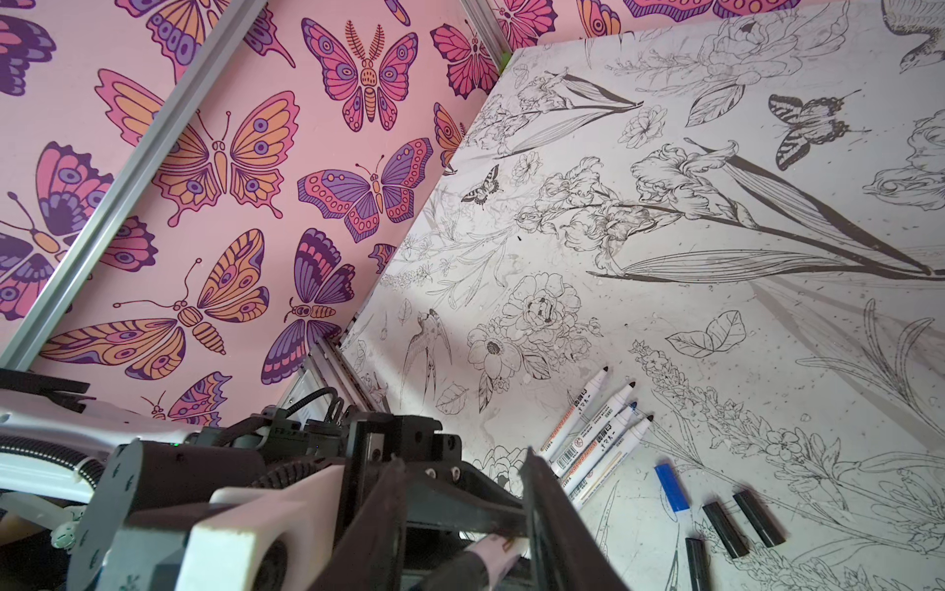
From the middle of the image, which direction, right or left, should a sideways sweep go so that it meets the black cap at (x=753, y=509) on its way to the border?
Right
Which vertical rule-of-thirds line is the blue pen cap at (x=664, y=471) nearer to: right or left?
Right
